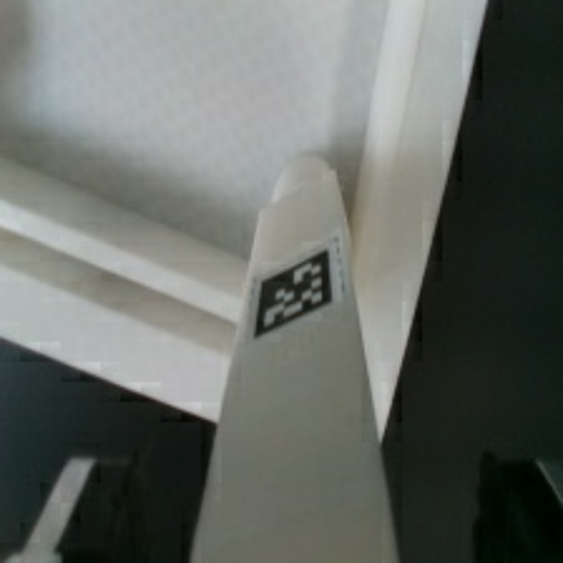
Distance of pixel [260, 119] from the lens? Tell me briefly.
About 17.7 cm from the camera.
Give me the direct distance from pixel [11, 182] to pixel [46, 353]. Tell me briefly.
Close to 4.6 cm.
Looking at this photo, what's the depth of pixel [61, 144]? Answer in a sentence.
The depth is 18.3 cm.
Which one's nearer, pixel [378, 197] or pixel [436, 335]? Tell me briefly.
Looks like pixel [378, 197].
Can you tell how far pixel [11, 182] is from the camera? Tell me briefly.
Maybe 17.7 cm.
How far does pixel [46, 353] lie from the point of view of this shot? Tell me briefly.
Maybe 17.5 cm.
